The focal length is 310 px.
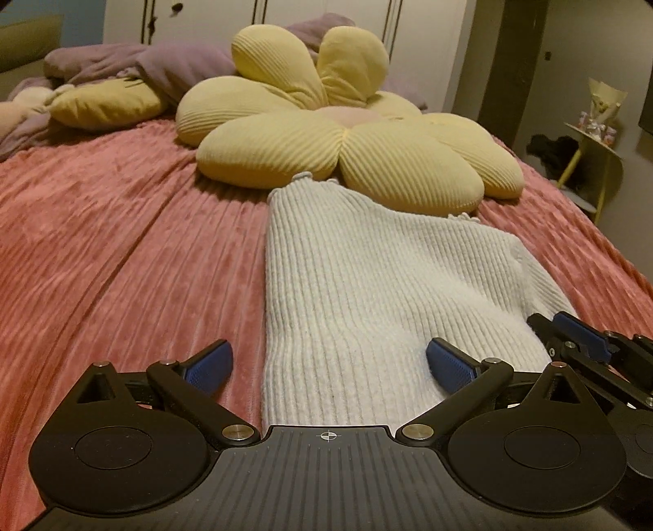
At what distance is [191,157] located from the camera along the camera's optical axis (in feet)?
1.09

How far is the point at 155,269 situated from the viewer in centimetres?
18.5

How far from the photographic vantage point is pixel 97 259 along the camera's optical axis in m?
0.18

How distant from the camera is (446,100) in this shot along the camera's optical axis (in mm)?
1656

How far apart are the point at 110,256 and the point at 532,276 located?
1.031 feet

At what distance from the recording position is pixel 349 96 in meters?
0.48

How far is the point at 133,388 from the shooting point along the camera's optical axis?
0.264 ft

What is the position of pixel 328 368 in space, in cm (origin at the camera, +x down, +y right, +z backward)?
(3.8, 0.1, -11.5)

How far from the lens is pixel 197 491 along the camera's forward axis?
0.04 m

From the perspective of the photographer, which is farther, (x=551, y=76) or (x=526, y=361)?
(x=551, y=76)

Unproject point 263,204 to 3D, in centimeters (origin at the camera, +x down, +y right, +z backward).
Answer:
(-5.8, -5.7, -26.2)

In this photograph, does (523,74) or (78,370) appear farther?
(523,74)

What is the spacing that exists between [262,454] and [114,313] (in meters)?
0.15

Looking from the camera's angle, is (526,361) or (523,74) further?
(523,74)

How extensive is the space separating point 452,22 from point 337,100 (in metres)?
1.66

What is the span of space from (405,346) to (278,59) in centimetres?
46.2

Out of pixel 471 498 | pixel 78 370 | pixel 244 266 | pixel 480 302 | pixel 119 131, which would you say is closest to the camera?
pixel 471 498

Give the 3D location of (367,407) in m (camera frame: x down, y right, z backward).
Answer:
(0.051, 0.015, -0.104)

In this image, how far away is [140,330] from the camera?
14.6 cm

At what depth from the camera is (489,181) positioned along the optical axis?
1.069 feet

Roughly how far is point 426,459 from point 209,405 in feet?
0.18

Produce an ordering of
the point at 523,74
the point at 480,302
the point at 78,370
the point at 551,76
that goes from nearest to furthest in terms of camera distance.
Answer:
the point at 78,370
the point at 480,302
the point at 551,76
the point at 523,74

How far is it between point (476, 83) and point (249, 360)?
3.91m
